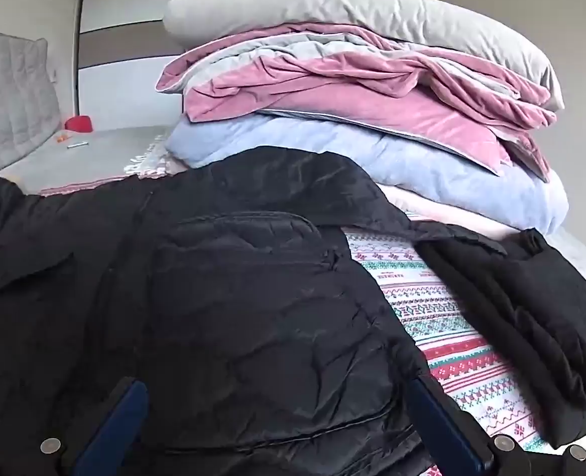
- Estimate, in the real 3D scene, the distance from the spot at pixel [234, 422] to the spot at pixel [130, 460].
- 7.7 cm.
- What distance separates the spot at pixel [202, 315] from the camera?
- 26.0 cm.
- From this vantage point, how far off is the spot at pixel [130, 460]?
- 13.9 cm.
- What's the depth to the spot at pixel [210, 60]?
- 54.0 cm.
